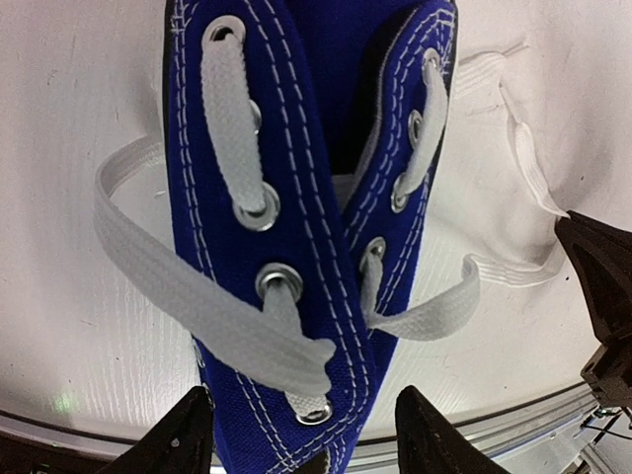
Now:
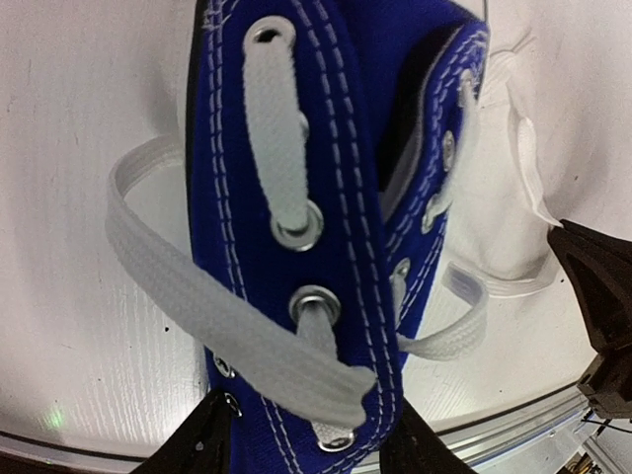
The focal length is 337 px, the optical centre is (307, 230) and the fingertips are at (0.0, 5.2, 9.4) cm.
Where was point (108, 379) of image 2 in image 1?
[126, 358]
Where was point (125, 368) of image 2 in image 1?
[145, 347]
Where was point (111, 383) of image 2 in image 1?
[129, 362]
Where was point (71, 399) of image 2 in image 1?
[86, 379]
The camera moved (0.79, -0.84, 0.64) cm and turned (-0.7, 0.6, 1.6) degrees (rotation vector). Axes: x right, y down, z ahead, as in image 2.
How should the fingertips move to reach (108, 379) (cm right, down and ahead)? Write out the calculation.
Match in image 1: (126, 358)
Lens distortion: too large to triangulate
Depth by eye ≈ 12.2 cm
Right of the camera ≈ -8.9 cm
Down from the camera ≈ 6.6 cm
Offset = (right, down, depth) - fingertips = (-8.9, 6.6, 12.2) - (0.0, 5.2, 9.4) = (-8.9, 1.4, 2.8) cm
If I closed now, would that point be between the fingertips? no
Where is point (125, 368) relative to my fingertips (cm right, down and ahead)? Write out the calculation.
Match in image 1: (145, 347)
Lens distortion: too large to triangulate
Depth by eye ≈ 12.3 cm
Right of the camera ≈ -7.9 cm
Down from the camera ≈ 6.0 cm
Offset = (right, down, depth) - fingertips = (-7.9, 6.0, 12.3) - (0.0, 5.2, 9.4) = (-7.9, 0.8, 2.9) cm
If I closed now, would that point be between the fingertips? no
